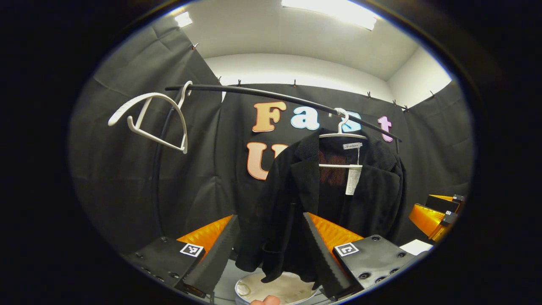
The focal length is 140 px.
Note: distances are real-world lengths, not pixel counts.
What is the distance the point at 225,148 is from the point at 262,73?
3.941 ft

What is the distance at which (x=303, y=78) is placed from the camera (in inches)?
56.63

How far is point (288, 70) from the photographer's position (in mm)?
1448

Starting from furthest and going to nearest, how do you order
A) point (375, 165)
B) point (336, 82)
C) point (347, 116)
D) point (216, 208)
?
point (336, 82) → point (216, 208) → point (347, 116) → point (375, 165)

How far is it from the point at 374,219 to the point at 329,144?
0.850ft

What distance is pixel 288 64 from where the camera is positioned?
1465 millimetres

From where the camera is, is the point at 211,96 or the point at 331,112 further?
the point at 211,96

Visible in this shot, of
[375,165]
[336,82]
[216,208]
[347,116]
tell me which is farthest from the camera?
[336,82]

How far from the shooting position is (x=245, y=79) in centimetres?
117.9

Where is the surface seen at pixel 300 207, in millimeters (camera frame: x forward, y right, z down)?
(300, 73, 149)

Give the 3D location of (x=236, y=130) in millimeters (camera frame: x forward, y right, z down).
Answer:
(1070, -274, -213)

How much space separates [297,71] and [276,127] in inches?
44.50

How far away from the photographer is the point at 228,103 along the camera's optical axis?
3.628 ft

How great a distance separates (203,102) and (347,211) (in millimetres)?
1100

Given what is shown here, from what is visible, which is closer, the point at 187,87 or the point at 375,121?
the point at 187,87

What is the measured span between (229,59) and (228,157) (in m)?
1.729

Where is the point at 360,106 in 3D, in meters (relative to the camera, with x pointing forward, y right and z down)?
(1.005, 0.868, -0.505)

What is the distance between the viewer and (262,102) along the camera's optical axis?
1.069 m

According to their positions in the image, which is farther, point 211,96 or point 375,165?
point 211,96

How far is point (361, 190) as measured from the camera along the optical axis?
25.0cm

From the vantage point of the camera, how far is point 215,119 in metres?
1.034

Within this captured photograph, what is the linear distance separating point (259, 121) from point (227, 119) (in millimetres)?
283

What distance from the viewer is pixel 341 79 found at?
1.469 m
